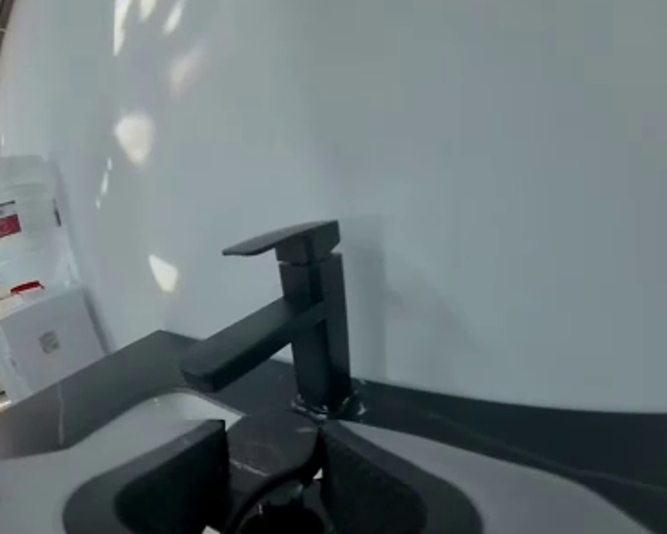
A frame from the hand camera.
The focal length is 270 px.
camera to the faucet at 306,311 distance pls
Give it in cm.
approx. 20.2 centimeters
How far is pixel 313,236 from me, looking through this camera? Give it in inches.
approx. 8.1 inches
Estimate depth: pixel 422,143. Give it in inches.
approx. 8.6 inches
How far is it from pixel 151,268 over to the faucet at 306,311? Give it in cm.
approx. 38.9 centimeters
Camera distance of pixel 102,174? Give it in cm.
approx. 41.6 centimeters
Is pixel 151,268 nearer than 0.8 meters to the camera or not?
yes
